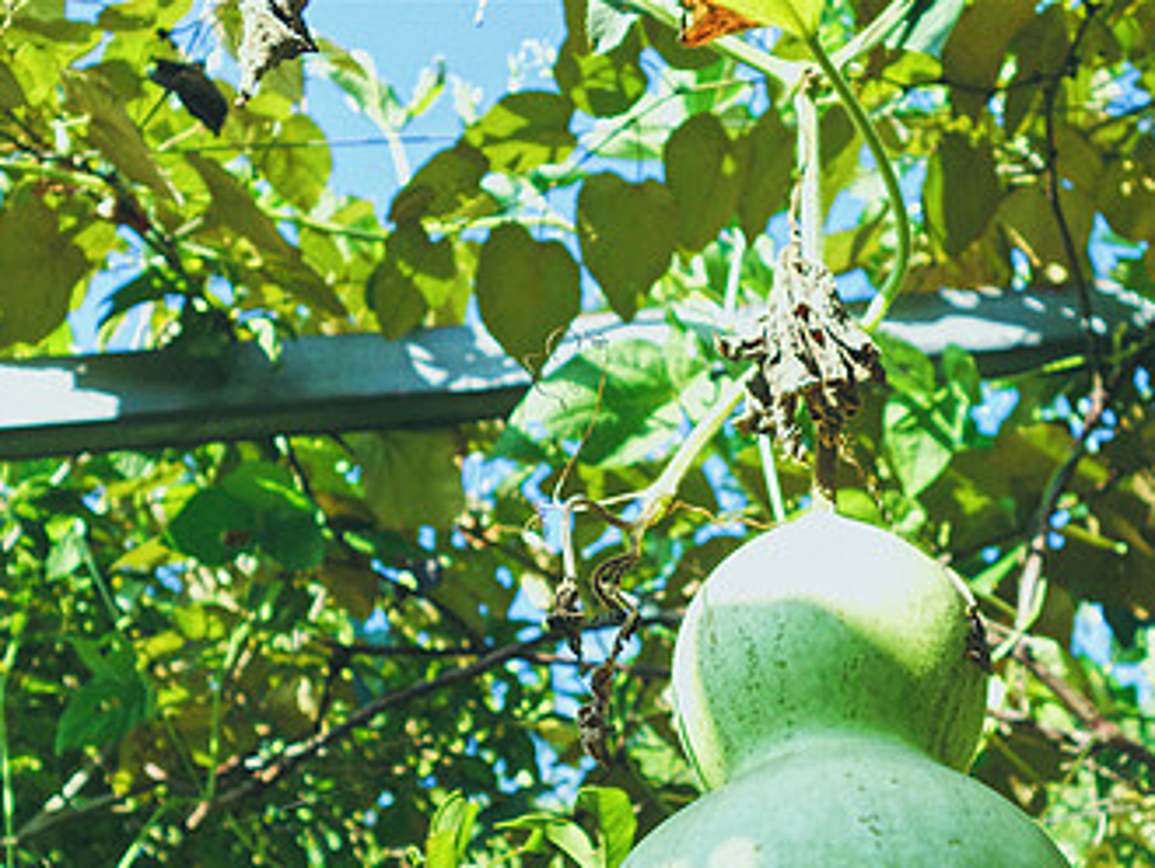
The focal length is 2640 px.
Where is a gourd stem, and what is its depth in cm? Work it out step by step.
Location: (813, 257)
Edge pixels: (810, 43), (824, 505)
Apparent span = √((824 − 810)² + (505 − 43)²) = 462 px
Physical span ≈ 16.3 cm
Distance = focal length × physical span ÷ apparent span = 2640 × 16.3 ÷ 462 = 93.1 cm
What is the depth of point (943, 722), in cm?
93.2
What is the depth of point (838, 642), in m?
0.905
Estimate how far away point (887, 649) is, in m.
0.909
